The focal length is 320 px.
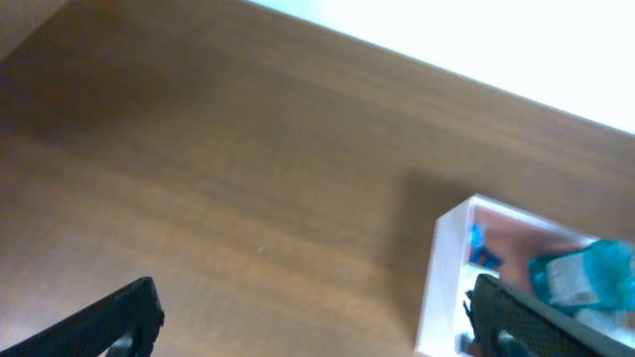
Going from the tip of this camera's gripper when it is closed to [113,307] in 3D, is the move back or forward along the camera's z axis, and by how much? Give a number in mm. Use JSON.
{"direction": "back", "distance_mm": 21}

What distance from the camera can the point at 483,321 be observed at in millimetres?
88

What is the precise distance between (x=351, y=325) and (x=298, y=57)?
462 mm

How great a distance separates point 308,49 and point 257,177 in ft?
0.938

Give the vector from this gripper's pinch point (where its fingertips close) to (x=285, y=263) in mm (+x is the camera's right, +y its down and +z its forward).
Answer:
(-43, 79, 336)

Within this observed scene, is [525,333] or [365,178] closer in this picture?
[525,333]

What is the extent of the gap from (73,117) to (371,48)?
1.725 ft

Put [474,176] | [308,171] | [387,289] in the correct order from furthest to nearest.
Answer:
[474,176] > [308,171] > [387,289]

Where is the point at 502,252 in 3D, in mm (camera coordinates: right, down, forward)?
(280, 111, 486)

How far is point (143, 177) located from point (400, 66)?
1.622ft

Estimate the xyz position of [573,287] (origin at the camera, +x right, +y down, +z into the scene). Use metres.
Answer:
(0.316, 0.133, 0.394)

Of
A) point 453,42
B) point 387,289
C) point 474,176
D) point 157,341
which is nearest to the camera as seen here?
point 157,341

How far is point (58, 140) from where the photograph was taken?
0.456 meters

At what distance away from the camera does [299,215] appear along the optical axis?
18.24 inches

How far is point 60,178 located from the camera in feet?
1.420

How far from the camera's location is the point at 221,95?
1.752 feet

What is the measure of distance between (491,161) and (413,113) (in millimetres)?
160

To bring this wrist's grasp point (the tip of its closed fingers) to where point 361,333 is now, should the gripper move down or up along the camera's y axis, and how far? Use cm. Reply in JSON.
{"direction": "down", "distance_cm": 16.3}

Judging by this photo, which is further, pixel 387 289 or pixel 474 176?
pixel 474 176

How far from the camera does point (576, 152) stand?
23.72 inches

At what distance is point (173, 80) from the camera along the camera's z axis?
0.532 metres

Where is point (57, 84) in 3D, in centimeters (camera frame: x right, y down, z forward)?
(-40.6, -14.7, 49.5)

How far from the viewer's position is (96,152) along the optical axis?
457 millimetres

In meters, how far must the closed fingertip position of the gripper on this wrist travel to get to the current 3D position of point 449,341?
0.313

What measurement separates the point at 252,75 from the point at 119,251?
34.3 cm

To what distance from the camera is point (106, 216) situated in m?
0.421
